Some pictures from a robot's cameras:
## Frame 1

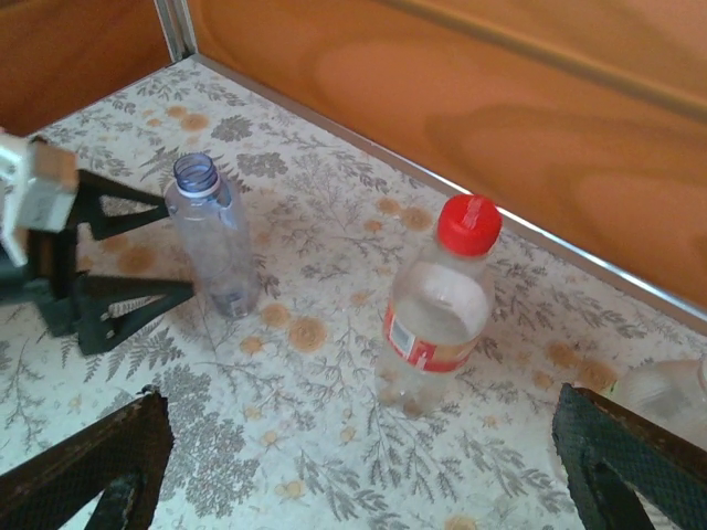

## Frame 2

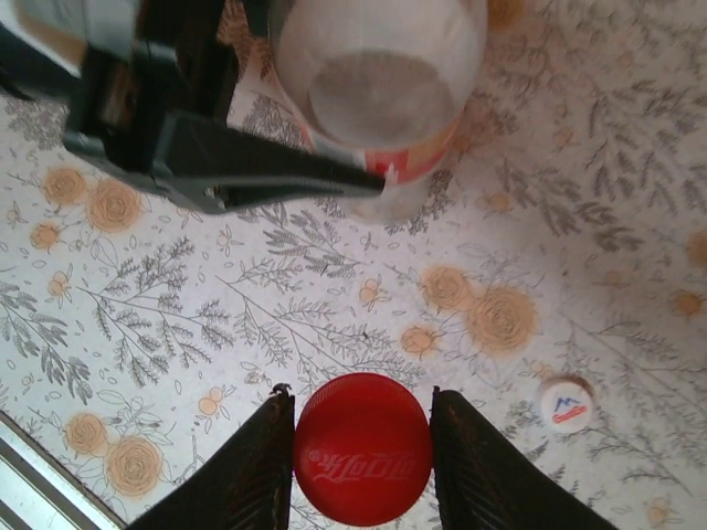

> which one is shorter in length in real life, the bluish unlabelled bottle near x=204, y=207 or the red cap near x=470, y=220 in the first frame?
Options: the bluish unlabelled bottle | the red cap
the red cap
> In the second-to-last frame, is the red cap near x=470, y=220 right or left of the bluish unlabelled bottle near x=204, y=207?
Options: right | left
right
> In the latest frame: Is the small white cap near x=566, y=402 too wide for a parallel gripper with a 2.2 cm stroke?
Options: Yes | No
Yes
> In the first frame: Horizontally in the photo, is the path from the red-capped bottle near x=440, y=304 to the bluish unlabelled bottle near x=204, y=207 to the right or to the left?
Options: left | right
left
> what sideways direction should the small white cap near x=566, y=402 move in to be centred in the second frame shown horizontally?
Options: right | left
left
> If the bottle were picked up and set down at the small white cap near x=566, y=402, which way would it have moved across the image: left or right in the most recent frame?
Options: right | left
right
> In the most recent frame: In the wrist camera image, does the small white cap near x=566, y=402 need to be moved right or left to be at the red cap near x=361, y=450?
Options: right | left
left
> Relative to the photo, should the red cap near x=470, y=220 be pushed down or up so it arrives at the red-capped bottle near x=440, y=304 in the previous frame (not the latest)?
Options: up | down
down
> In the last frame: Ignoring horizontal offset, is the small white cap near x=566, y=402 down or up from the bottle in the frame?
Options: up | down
down
